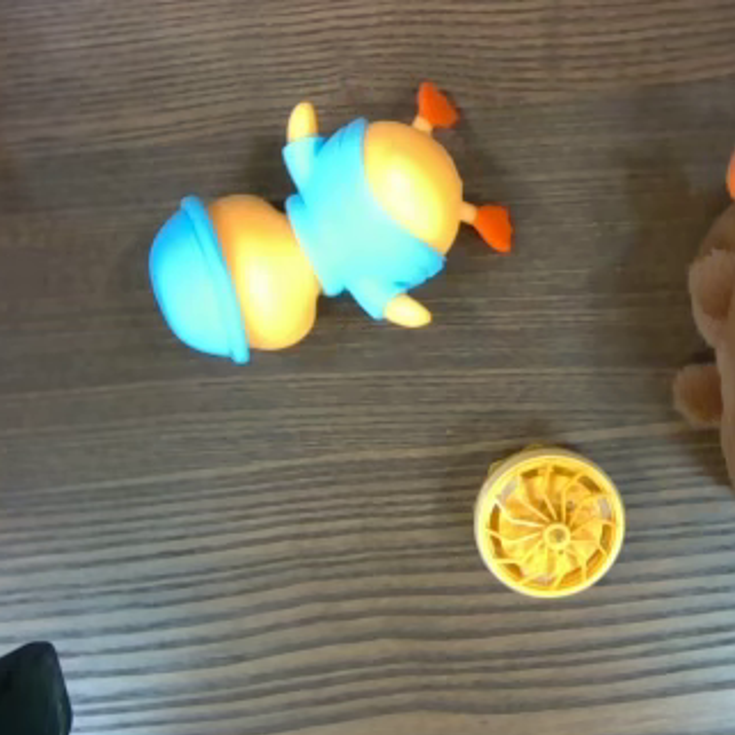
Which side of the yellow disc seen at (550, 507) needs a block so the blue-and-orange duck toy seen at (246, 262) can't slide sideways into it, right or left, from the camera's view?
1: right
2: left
2
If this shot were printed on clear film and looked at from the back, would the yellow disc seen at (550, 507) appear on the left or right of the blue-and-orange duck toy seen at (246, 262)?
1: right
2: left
2
